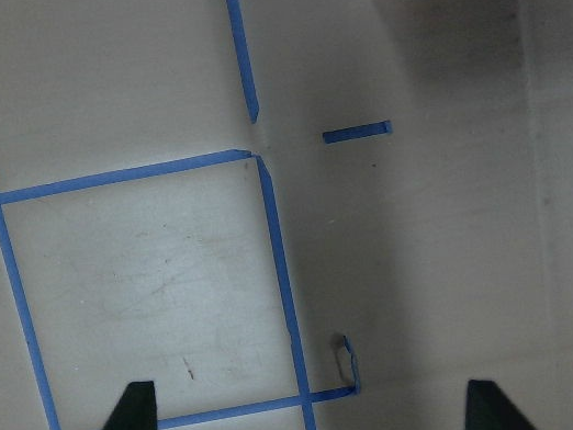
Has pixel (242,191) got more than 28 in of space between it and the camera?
nope
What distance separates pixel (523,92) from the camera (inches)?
about 17.5 in
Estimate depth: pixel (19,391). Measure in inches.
about 18.8 in
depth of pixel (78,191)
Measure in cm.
about 44.7 cm
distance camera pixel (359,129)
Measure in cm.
about 44.6 cm
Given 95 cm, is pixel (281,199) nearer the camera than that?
yep
